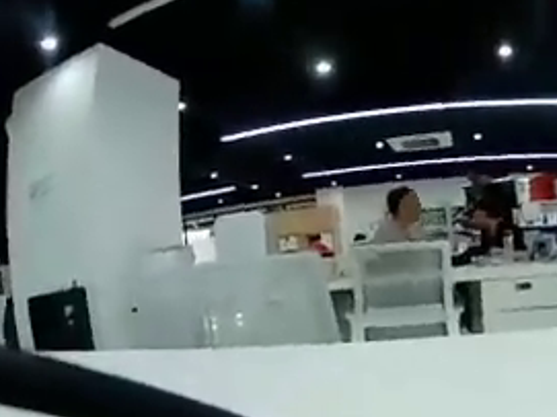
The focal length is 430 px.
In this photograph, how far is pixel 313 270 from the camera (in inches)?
39.58

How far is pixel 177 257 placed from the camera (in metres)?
2.438

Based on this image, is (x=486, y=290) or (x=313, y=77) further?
(x=313, y=77)

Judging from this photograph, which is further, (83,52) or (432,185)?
(432,185)

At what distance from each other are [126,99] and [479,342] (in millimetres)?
2886

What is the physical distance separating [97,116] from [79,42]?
0.846 metres

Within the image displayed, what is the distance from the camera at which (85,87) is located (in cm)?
263.9

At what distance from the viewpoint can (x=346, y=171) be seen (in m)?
4.969

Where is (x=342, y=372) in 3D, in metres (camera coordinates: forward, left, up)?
(0.527, -0.078, -0.211)

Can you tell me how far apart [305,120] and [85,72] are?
107.92 inches

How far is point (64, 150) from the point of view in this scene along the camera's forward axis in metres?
2.654

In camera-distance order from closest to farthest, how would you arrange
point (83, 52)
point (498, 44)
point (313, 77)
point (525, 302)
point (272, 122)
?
point (525, 302), point (83, 52), point (498, 44), point (313, 77), point (272, 122)

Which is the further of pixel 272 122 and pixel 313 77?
pixel 272 122

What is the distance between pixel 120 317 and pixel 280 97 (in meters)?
3.050

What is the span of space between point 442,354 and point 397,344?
10.9 cm

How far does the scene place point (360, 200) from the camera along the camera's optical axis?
17.001 ft

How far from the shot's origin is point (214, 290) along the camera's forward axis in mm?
967

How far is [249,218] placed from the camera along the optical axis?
2233mm

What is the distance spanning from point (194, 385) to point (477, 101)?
15.295 ft

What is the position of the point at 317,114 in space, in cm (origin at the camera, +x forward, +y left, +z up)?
(506.8, -42.1, 112.3)

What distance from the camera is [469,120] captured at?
15.366 ft

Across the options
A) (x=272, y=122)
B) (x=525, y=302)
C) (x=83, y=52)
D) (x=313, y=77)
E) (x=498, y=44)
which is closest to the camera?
(x=525, y=302)

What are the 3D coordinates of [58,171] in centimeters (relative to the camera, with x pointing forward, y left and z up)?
(266.1, 148.7, 31.1)
